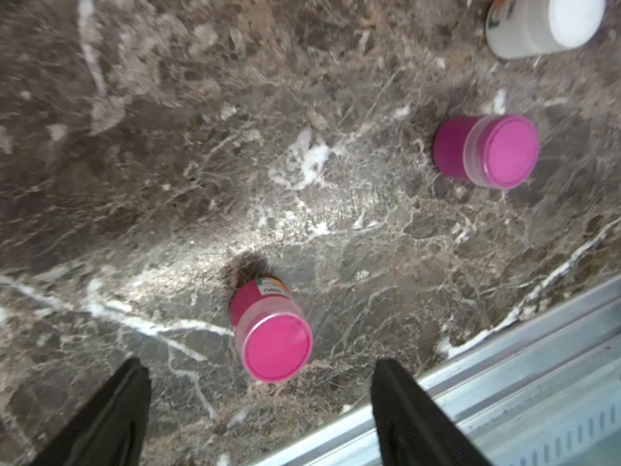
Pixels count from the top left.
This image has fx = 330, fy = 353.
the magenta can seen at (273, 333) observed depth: 5.7 in.
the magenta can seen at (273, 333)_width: 1.2 in.
